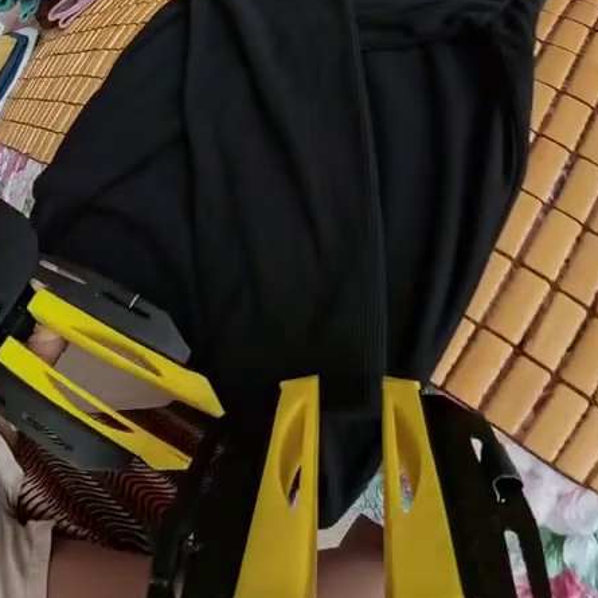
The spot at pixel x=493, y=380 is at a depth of 16.8 cm.
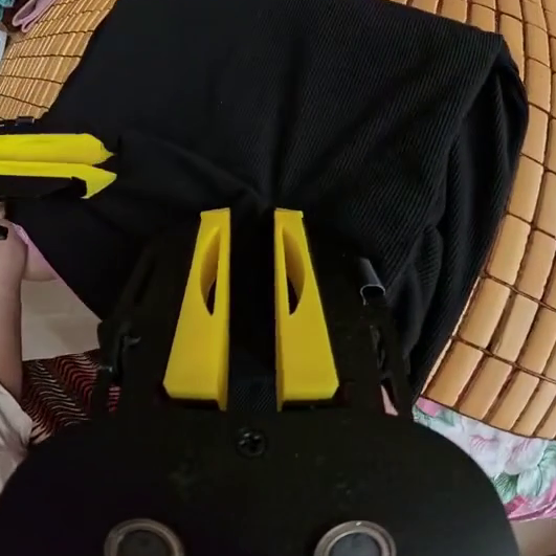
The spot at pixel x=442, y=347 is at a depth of 14.6 cm.
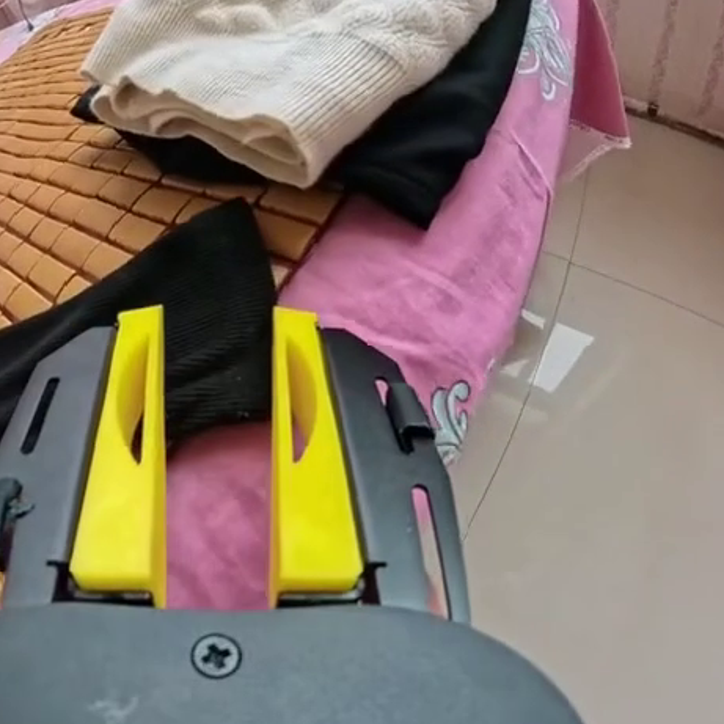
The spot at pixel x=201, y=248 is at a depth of 18.8 cm.
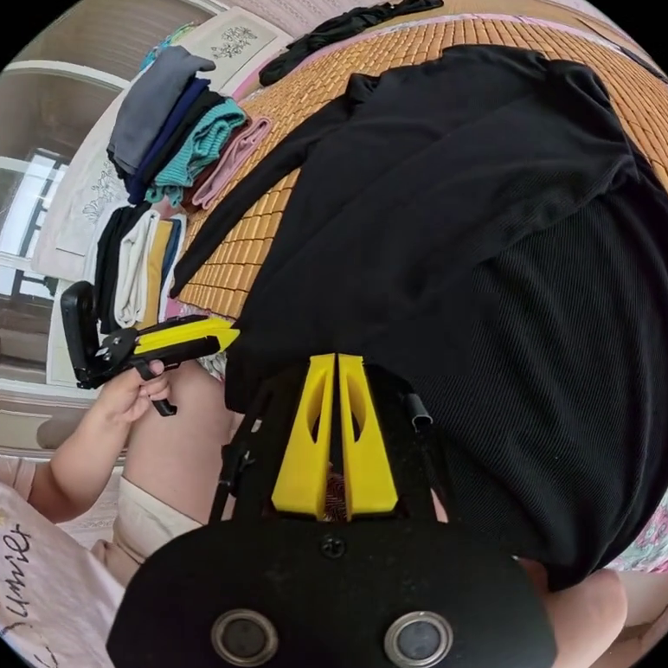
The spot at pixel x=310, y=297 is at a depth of 21.7 cm.
